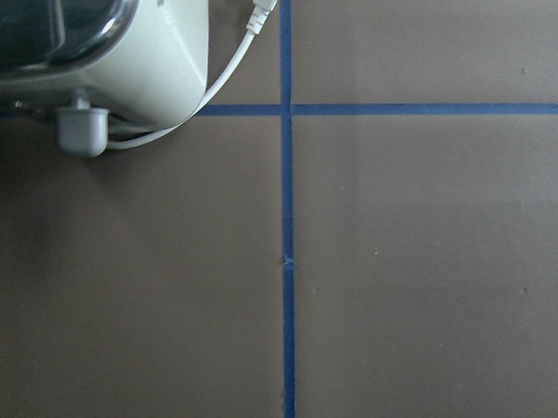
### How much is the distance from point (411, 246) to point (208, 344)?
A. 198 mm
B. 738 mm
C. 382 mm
A

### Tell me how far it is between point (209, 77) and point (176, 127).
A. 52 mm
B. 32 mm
A

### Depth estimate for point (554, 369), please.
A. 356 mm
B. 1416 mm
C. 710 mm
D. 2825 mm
A

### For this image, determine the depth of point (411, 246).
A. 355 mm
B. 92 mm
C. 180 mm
A

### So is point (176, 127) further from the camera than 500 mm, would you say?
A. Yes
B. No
B

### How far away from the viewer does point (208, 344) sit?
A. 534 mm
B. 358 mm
B

